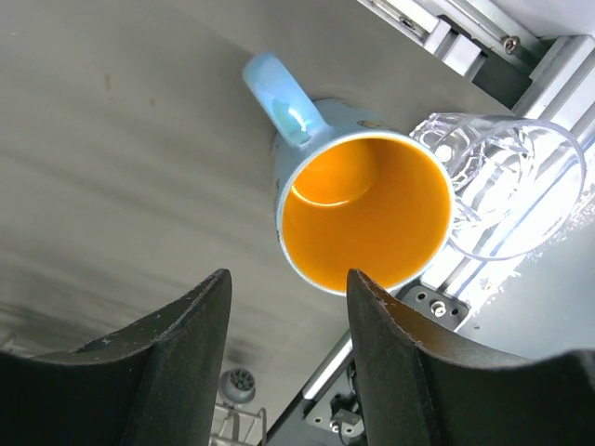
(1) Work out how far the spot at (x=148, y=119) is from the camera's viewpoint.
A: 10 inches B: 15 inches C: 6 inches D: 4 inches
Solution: A: 10 inches
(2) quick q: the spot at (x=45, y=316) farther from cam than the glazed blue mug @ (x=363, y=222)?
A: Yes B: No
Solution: A: Yes
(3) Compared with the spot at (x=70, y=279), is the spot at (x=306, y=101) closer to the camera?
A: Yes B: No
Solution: A: Yes
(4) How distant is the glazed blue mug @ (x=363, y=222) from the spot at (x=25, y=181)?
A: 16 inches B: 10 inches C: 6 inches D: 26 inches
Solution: B: 10 inches
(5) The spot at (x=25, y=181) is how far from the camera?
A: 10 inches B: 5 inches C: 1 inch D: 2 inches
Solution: A: 10 inches
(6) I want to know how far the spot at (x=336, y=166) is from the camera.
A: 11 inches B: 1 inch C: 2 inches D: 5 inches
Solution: A: 11 inches
